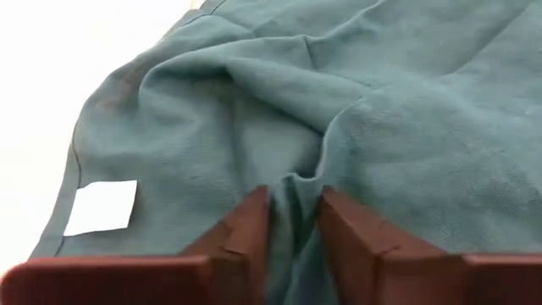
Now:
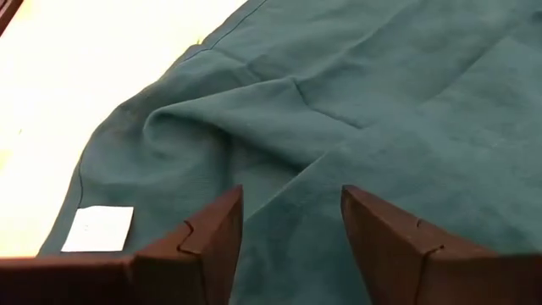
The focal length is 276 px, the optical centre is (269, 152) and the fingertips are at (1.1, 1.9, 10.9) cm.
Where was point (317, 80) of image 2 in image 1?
[329, 43]
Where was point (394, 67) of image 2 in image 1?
[409, 34]
